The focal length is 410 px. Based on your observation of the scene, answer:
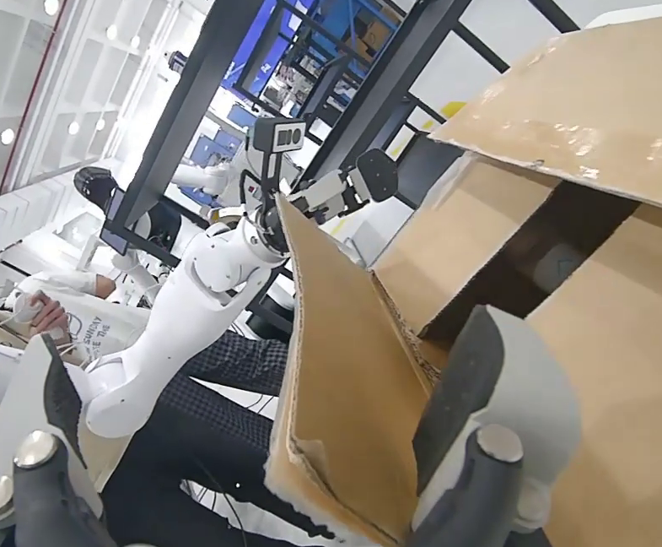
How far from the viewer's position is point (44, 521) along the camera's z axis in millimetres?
59

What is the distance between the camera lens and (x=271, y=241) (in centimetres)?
50.0

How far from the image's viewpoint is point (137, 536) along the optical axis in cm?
79.7

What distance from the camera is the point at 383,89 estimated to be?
0.861 meters

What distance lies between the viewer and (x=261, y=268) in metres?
0.530

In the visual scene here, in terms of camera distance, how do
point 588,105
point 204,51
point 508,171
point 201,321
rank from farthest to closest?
point 204,51 > point 201,321 > point 508,171 > point 588,105

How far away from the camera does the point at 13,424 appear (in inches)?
3.07

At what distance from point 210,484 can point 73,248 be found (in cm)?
503.3

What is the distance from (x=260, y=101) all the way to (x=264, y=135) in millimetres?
1548

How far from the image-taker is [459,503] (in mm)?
70

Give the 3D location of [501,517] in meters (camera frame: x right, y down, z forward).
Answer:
(0.028, 0.041, 0.069)

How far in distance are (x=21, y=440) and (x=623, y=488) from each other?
17.8 cm

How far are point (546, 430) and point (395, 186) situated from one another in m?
0.430

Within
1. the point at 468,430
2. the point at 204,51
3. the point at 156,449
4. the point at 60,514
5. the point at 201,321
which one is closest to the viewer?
the point at 60,514

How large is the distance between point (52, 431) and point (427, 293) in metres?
0.250

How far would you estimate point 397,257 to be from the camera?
36.0 cm

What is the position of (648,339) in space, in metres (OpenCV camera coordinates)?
(0.117, 0.025, 0.161)

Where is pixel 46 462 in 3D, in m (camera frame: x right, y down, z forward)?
(-0.052, 0.035, 0.067)

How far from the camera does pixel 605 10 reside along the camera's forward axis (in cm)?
155.8

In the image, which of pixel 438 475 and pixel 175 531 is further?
pixel 175 531

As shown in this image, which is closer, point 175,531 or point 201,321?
point 201,321

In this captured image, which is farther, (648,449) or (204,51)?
(204,51)

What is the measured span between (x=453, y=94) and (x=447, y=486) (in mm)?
2549
